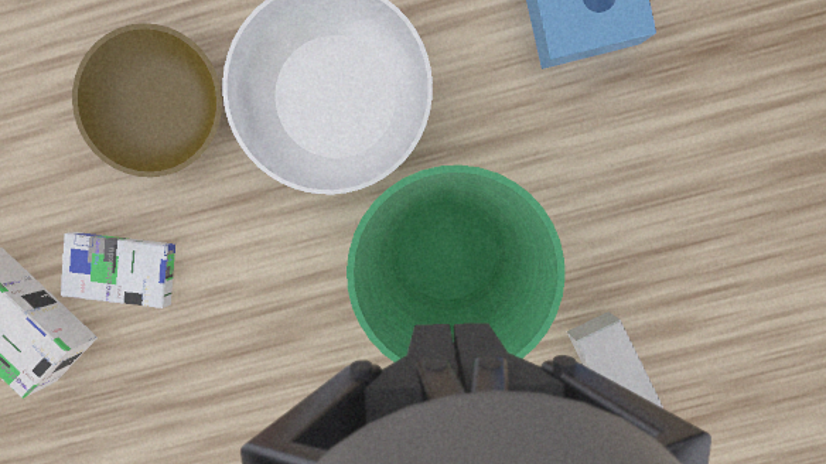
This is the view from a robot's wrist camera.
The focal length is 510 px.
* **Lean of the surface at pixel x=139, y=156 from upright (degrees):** 41
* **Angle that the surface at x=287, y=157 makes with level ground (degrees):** 39
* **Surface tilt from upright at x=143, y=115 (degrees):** 90
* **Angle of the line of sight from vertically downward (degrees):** 5
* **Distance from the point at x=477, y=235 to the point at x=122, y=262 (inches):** 8.0
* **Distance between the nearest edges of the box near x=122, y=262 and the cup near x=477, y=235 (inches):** 4.9
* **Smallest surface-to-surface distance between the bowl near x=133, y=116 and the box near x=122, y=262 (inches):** 1.6
